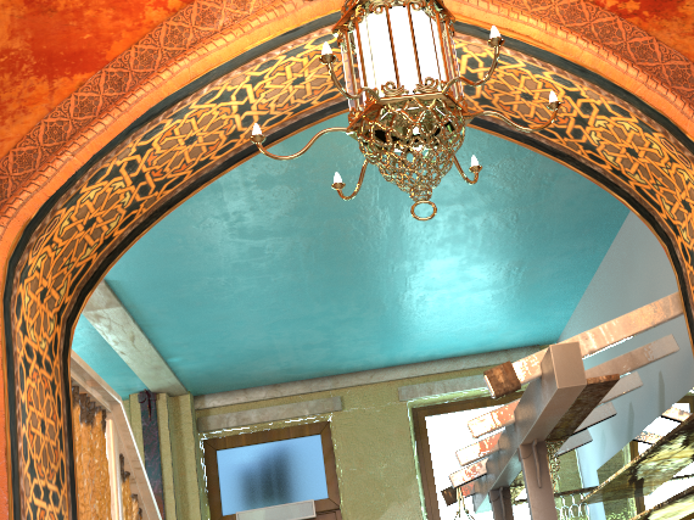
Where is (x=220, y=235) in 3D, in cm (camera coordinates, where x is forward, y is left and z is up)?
(841, 97, 18)

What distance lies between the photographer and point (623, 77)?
17.5 feet

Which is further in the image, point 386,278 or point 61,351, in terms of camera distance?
point 386,278

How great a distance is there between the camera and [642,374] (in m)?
9.16

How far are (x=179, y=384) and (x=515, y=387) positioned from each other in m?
6.66

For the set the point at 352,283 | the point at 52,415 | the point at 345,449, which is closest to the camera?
the point at 52,415

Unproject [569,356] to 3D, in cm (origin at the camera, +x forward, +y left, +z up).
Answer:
(573, -126, -54)

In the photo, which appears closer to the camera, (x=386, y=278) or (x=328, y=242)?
(x=328, y=242)

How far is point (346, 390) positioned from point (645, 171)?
7.41 meters

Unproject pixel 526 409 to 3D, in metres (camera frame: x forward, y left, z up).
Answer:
(6.78, -1.20, -1.00)

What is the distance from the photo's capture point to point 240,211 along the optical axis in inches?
316

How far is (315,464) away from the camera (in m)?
12.7

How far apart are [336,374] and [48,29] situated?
7.78 meters

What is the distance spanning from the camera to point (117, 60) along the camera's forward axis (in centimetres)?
547

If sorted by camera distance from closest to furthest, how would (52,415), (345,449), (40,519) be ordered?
(40,519)
(52,415)
(345,449)

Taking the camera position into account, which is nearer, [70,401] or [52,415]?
[52,415]

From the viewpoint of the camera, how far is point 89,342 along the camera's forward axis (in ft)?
34.2

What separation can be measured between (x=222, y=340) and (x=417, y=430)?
308 cm

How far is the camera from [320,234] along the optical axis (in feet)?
28.3

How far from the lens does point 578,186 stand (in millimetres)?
8380

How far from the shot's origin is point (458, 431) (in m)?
12.7

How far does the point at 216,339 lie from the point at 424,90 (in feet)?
23.2

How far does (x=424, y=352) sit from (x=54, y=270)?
7214 millimetres
